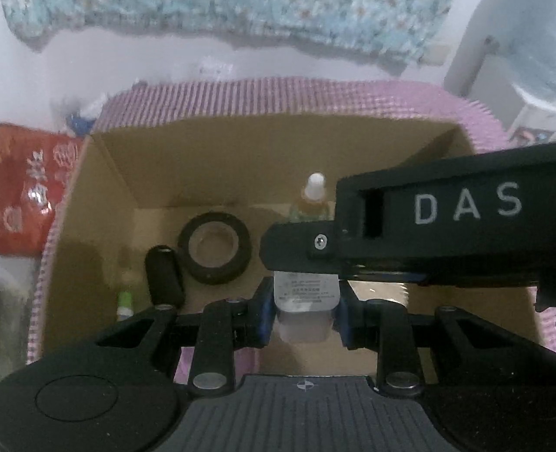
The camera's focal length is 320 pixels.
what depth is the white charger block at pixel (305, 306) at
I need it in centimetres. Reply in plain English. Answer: The white charger block at pixel (305, 306) appears at a camera distance of 11.1 cm.
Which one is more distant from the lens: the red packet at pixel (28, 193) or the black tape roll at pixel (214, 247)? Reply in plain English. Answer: Comparing how far the red packet at pixel (28, 193) and the black tape roll at pixel (214, 247) are from the camera, the farther is the red packet.
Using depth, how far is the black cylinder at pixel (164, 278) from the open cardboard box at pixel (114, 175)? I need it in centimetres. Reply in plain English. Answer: Between the black cylinder at pixel (164, 278) and the open cardboard box at pixel (114, 175), the distance is 9.6 cm.
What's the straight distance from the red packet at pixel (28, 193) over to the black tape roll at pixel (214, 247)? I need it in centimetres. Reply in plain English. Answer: The red packet at pixel (28, 193) and the black tape roll at pixel (214, 247) sit about 54.2 cm from each other.
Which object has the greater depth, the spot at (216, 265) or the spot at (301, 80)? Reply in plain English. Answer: Comparing the spot at (301, 80) and the spot at (216, 265), the more distant object is the spot at (301, 80).
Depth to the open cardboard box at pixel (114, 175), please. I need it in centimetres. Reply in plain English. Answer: The open cardboard box at pixel (114, 175) has a depth from the camera of 24.9 cm.
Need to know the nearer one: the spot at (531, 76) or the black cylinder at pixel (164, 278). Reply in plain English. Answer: In the comparison between the spot at (531, 76) and the black cylinder at pixel (164, 278), the closer to the camera is the black cylinder at pixel (164, 278).
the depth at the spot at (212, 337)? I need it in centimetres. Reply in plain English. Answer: The estimated depth of the spot at (212, 337) from the camera is 8.3 cm.
